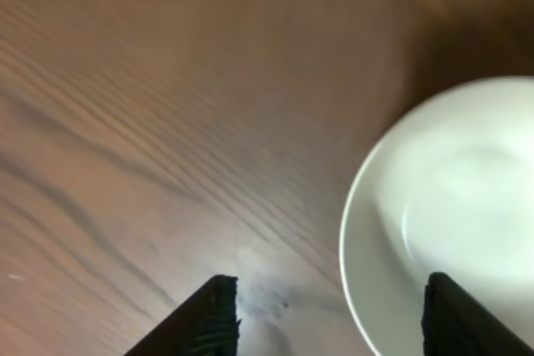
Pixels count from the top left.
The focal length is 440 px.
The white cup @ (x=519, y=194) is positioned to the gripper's right.
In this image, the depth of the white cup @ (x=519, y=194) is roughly 10.6 in.
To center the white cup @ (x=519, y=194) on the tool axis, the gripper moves 4.9 in right and 3.0 in down.
